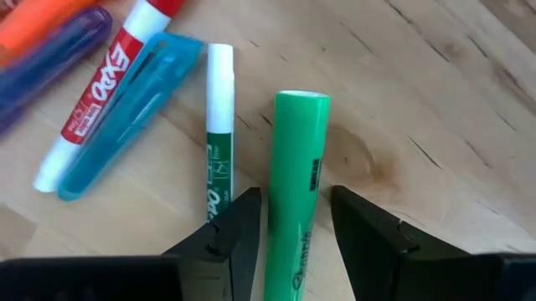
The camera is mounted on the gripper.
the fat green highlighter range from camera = 9.1 cm.
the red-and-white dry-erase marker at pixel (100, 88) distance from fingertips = 8.0 cm.
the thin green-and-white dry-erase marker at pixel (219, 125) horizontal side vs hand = Left.
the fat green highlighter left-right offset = Left: 0.2 cm.
